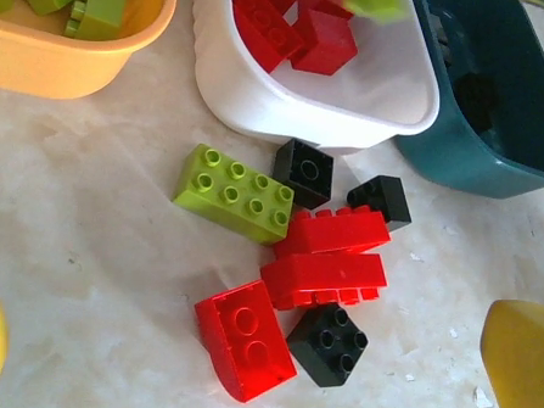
> Quick one: lateral offset from the jaws to the black bricks seen at x=474, y=101?
Options: right 0.214 m | left 0.214 m
right 0.214 m
> Is the gripper going to be short of the black bricks seen at x=474, y=101 even after moving 0.9 m in the direction it points?
Options: No | Yes
No
